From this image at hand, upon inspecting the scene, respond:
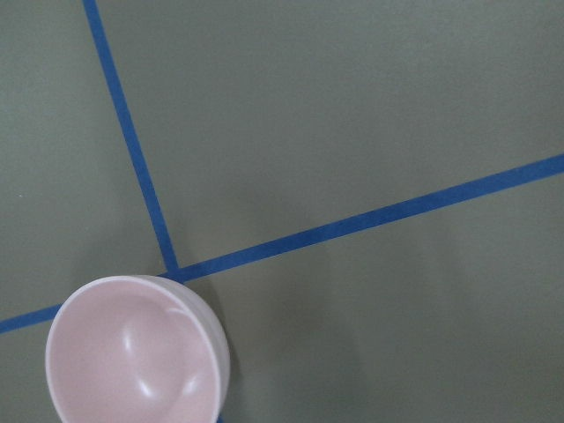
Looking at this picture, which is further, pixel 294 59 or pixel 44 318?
pixel 44 318

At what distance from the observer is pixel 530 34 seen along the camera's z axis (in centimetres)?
22.4

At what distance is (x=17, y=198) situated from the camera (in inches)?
12.56

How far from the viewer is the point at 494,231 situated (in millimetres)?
236

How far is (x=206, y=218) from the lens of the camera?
0.280 metres

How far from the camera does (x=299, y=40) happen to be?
25.7 cm

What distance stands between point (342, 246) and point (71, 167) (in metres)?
0.208

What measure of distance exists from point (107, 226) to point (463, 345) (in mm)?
254

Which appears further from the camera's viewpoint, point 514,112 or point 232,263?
point 232,263

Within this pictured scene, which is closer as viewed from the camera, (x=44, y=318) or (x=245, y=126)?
(x=245, y=126)

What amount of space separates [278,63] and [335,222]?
4.28 inches

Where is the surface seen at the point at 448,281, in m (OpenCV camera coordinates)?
(0.099, 0.043, 0.244)

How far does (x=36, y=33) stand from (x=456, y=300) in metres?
0.352

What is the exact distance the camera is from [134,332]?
287 millimetres

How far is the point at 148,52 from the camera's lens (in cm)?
28.3

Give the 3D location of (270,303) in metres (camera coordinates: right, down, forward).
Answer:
(-0.008, 0.063, 0.273)

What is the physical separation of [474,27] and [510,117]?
2.18 inches

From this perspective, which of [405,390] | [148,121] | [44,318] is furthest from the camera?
[44,318]

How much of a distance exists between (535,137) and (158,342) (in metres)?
0.272

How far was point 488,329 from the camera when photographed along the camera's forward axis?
24.0 centimetres

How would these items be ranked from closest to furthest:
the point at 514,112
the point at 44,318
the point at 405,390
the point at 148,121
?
the point at 514,112 → the point at 405,390 → the point at 148,121 → the point at 44,318

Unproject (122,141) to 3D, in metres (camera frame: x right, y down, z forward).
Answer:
(-0.114, -0.049, 0.292)

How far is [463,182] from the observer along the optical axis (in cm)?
23.8
